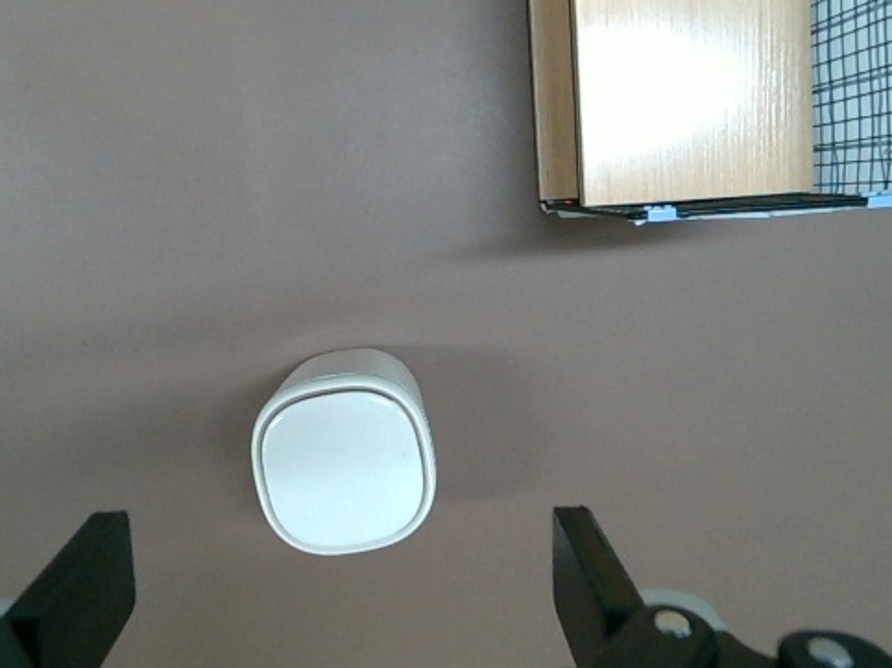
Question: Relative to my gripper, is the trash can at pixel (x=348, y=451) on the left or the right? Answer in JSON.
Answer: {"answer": "left"}

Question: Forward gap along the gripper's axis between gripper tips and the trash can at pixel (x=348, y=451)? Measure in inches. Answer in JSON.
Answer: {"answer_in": 13.8}

